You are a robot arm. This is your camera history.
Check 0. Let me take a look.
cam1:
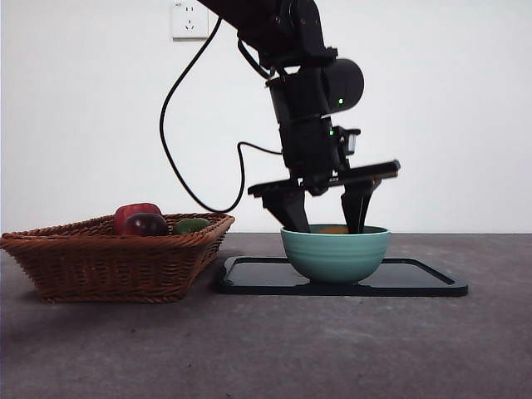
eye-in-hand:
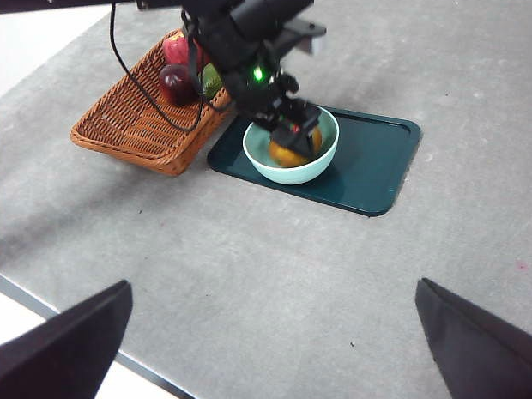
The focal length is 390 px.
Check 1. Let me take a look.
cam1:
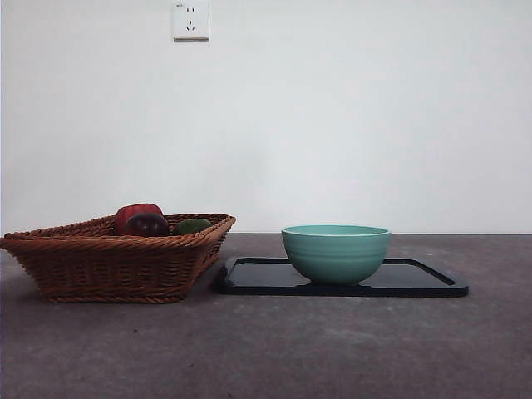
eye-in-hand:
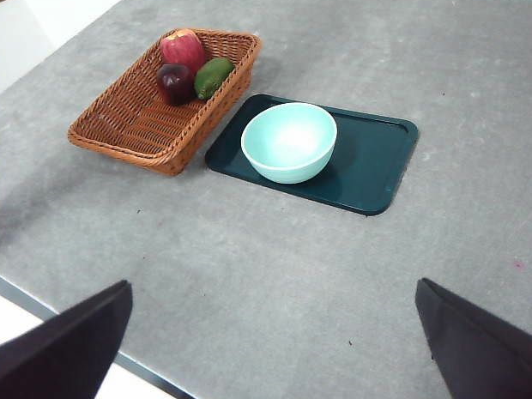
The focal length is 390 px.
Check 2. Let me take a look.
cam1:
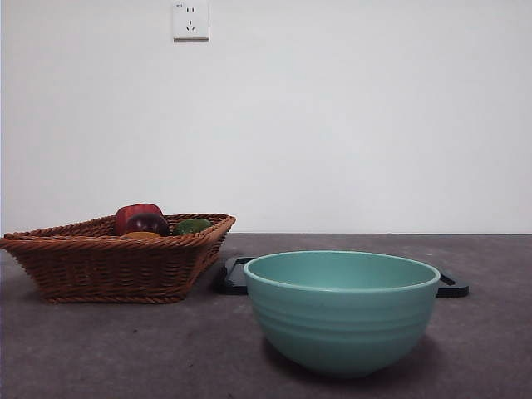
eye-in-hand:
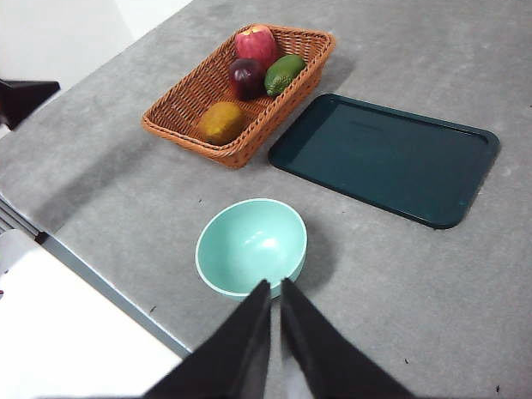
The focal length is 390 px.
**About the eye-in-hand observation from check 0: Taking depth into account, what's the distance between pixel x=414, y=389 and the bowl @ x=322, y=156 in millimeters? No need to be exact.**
255

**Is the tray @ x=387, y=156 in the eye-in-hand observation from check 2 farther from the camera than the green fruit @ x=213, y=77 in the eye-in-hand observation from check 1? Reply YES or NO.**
NO

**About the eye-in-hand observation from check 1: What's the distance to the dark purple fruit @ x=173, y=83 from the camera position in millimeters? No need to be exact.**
594

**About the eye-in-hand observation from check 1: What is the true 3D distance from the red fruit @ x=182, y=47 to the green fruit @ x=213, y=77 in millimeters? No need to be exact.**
87

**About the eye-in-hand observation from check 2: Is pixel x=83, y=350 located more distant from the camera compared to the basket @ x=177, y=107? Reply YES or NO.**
NO

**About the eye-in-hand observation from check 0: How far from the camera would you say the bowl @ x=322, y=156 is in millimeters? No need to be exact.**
456

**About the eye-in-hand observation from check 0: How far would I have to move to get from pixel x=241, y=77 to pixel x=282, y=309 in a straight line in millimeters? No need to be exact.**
245

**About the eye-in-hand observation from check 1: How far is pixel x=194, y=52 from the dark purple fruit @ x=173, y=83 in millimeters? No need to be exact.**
75

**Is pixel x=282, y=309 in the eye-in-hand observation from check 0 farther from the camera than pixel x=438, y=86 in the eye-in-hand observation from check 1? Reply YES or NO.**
NO

